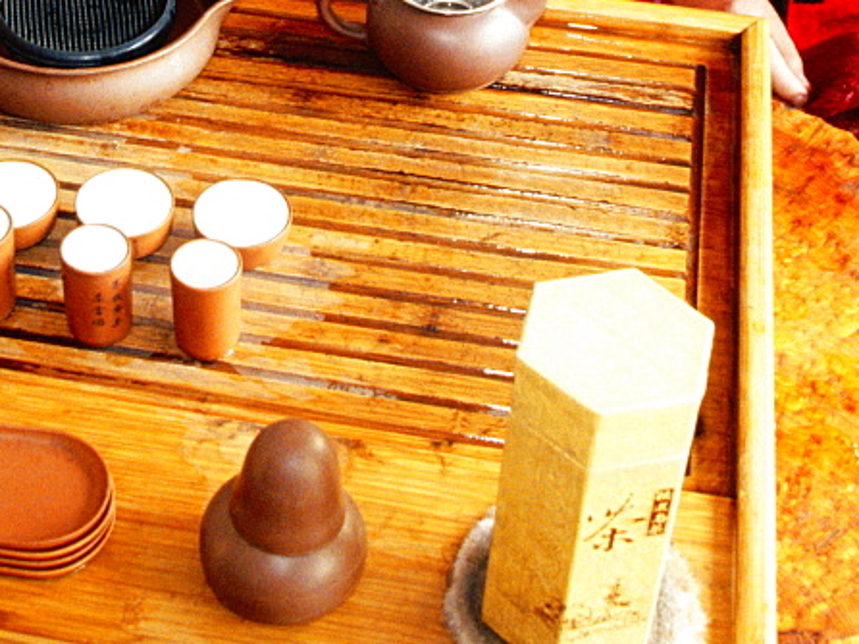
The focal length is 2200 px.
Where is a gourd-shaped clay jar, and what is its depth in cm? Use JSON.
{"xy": [284, 531], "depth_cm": 87.2}
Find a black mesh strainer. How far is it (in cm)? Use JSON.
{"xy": [83, 8], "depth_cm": 116.4}
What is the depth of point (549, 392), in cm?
79.8
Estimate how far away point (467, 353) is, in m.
1.011
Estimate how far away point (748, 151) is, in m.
1.104
